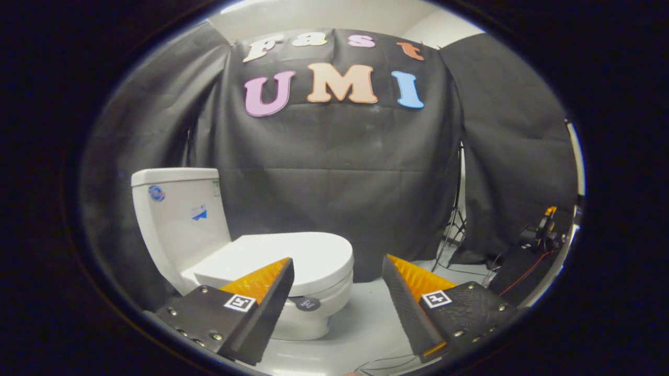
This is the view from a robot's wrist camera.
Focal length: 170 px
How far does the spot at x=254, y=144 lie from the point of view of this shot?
77.9 cm

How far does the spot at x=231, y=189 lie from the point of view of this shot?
81.0 cm

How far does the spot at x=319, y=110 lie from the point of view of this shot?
77.3 cm

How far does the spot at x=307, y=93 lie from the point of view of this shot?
74.2 cm

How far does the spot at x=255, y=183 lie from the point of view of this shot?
81.1 cm

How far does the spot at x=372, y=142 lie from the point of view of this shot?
80.5 cm

